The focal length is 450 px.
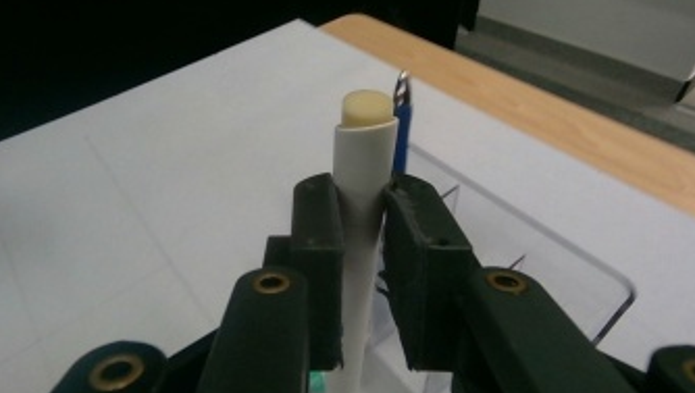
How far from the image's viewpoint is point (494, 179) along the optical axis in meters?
0.36

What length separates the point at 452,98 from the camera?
1.453ft

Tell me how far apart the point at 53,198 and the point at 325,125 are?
0.24 metres

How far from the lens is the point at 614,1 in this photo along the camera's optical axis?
1.50 m

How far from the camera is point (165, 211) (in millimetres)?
351

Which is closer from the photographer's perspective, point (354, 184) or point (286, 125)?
point (354, 184)

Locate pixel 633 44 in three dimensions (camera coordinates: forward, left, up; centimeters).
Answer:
(152.9, -93.9, 50.1)

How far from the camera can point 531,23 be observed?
1.75 metres

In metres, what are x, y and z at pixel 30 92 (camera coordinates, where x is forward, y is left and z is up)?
(0.640, 0.474, 0.155)

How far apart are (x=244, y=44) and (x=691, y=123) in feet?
4.85

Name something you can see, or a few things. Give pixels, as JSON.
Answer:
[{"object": "white cylindrical marker", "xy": [358, 250]}]

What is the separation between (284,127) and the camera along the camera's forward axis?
1.382ft

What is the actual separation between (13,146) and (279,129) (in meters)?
0.26

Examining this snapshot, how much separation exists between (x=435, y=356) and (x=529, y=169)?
32.4 cm

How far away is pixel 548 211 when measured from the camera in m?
0.34

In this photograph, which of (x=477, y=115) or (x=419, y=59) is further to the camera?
(x=419, y=59)

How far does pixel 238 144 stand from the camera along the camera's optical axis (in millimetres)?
407

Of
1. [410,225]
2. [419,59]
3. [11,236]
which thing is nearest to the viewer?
[410,225]
